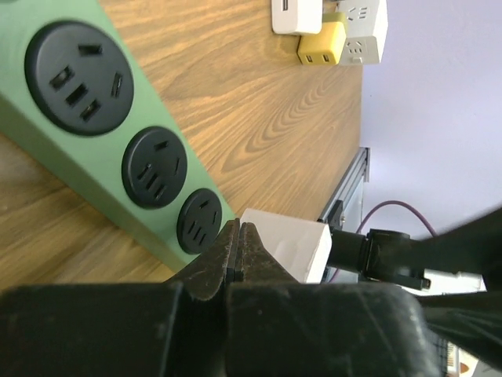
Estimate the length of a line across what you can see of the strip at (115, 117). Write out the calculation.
Physical size ≈ 5.1 cm
Edge pixels: (43, 164), (155, 92)
Size in pixels = √((155 − 43)² + (164 − 92)²) = 133 px
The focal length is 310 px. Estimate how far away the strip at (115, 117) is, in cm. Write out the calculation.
Depth = focal length × physical size / size in pixels = 310 × 5.1 / 133 = 11.9 cm
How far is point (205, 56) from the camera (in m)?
0.196
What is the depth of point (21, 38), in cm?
8.4
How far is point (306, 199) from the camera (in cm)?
41.6
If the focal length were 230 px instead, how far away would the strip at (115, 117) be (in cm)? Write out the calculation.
Depth = focal length × physical size / size in pixels = 230 × 5.1 / 133 = 8.8 cm
